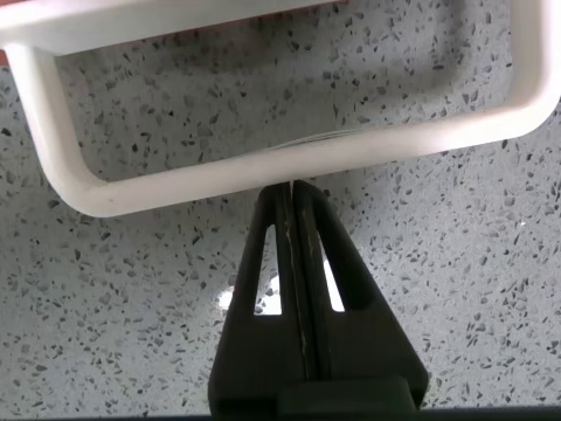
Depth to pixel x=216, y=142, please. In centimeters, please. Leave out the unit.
14.4
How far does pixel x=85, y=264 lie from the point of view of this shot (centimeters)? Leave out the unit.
14.9
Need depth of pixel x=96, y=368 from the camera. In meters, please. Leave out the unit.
0.159
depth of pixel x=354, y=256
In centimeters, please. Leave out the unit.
9.1
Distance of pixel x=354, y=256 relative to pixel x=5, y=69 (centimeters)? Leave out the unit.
14.1
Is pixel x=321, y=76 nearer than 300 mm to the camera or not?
Yes
